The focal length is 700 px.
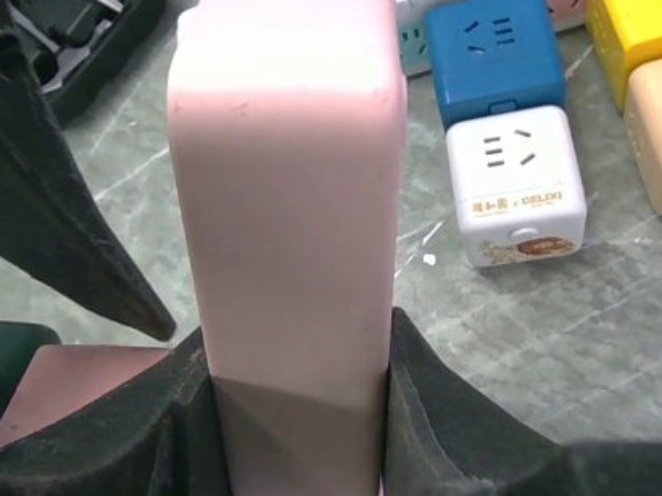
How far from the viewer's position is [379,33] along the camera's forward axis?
8.5 centimetres

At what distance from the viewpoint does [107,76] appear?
462 millimetres

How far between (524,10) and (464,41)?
0.032m

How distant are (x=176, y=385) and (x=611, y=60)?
1.025 ft

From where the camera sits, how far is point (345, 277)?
0.093 m

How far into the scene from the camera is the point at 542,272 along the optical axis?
36.0 centimetres

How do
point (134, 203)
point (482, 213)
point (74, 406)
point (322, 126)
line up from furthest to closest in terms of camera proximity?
point (134, 203) > point (482, 213) > point (74, 406) > point (322, 126)

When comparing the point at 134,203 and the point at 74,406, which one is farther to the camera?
the point at 134,203

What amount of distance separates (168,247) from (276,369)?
33.2 centimetres

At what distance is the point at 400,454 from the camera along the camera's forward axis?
0.312 ft

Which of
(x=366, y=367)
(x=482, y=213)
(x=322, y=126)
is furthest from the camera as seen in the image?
(x=482, y=213)

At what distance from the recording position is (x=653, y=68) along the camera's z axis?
0.313 meters

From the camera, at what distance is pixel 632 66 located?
0.320m

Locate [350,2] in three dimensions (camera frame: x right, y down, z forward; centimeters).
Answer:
(0.3, -3.2, 9.0)

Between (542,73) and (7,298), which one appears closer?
(542,73)

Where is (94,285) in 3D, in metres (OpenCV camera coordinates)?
(-0.056, 0.009, 0.165)

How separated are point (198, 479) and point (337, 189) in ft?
0.161

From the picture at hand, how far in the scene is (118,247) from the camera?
160 millimetres

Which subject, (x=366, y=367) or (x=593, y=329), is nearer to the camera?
(x=366, y=367)

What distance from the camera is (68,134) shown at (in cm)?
46.9

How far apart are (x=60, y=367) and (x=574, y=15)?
32.3cm

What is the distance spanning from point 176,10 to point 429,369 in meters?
0.426

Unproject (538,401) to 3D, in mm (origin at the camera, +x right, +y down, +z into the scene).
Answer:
(102, 75, 344)
